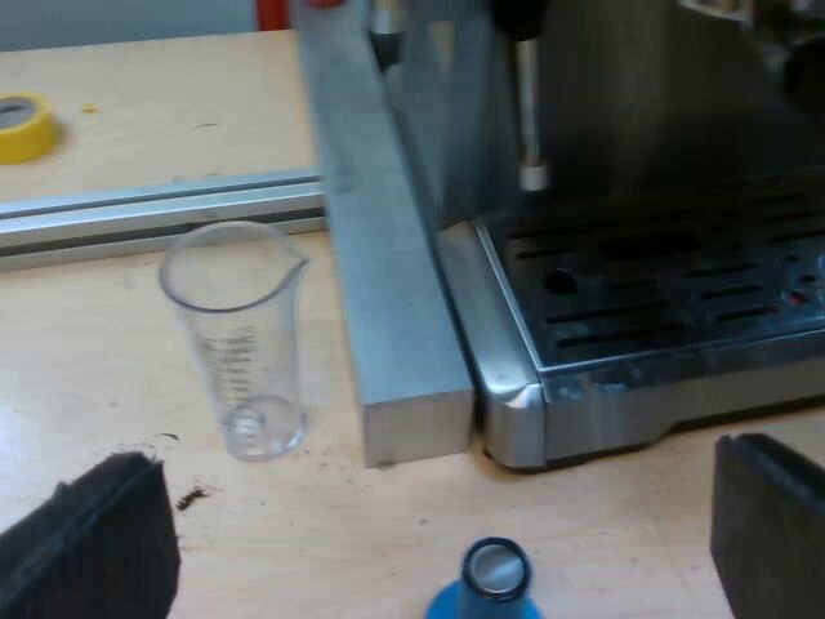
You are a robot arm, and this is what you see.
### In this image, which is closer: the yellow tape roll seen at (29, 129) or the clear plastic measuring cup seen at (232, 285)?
The clear plastic measuring cup

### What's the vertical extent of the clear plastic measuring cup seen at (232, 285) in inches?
~4.4 inches

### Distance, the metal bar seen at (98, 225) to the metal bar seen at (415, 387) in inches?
~9.4 inches

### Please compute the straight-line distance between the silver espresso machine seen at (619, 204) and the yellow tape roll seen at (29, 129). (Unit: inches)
~15.7 inches

